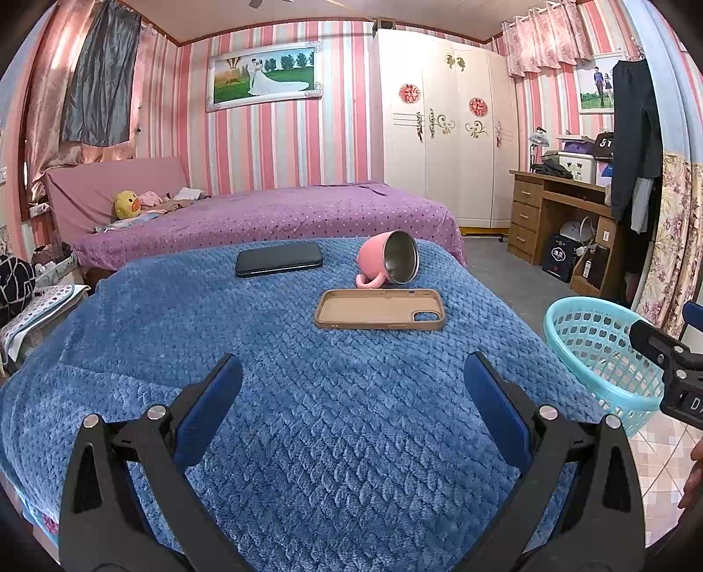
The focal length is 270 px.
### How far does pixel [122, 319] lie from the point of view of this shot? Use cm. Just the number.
29.3

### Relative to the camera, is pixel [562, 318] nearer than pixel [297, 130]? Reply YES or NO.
YES

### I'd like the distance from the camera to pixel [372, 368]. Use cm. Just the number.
23.3

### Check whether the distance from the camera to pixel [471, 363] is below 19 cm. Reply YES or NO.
YES

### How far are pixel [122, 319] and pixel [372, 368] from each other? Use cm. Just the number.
36.4

